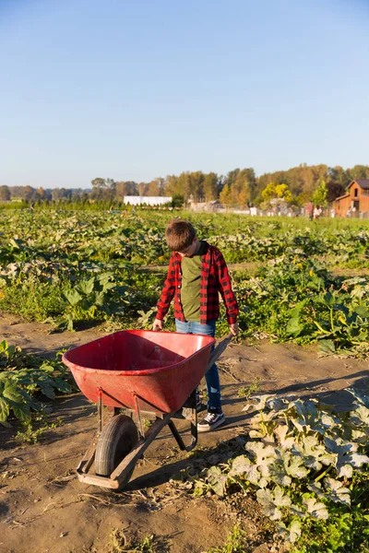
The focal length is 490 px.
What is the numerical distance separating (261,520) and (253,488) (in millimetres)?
253

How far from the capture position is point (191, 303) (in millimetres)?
4047

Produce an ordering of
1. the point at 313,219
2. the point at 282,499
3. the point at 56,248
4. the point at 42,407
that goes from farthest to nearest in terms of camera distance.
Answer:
the point at 313,219
the point at 56,248
the point at 42,407
the point at 282,499

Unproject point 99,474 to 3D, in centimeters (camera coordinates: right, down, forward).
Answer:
(-50, 115, 285)

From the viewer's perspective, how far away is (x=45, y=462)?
3.41m

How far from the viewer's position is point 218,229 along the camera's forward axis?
20547mm

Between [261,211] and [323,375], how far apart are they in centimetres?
4705

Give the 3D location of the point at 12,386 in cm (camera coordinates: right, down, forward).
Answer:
(-136, 87, 388)

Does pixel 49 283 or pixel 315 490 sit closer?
pixel 315 490

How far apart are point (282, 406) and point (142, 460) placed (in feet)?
3.47

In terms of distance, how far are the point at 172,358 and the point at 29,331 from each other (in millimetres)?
3442

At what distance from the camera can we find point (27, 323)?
6.89 meters

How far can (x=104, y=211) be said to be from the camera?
40531 mm

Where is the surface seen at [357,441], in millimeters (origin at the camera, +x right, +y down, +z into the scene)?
(1090, 1043, 3078)

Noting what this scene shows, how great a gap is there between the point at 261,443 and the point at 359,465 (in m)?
0.57

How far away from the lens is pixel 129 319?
7133 mm

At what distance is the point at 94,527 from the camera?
8.77ft

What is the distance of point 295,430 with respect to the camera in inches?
125

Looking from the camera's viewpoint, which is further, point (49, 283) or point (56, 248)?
point (56, 248)

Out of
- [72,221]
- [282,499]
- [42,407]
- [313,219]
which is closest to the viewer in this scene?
[282,499]

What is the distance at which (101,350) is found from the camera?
11.7ft

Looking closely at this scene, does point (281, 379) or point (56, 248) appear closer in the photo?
point (281, 379)

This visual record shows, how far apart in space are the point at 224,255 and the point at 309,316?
6.62 metres
